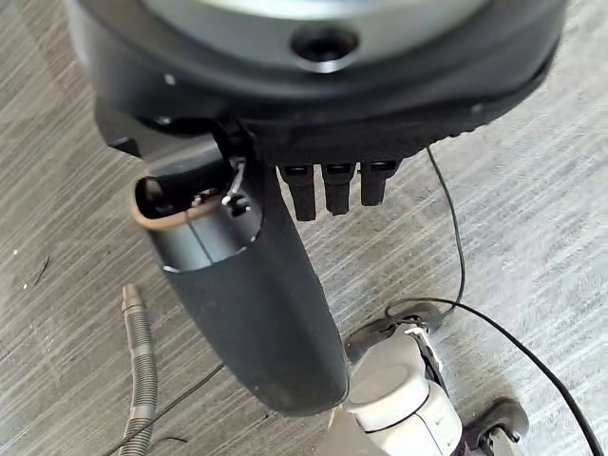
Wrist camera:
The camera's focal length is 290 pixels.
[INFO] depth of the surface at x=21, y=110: 833 mm
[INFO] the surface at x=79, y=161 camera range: 753 mm
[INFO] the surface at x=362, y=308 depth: 562 mm
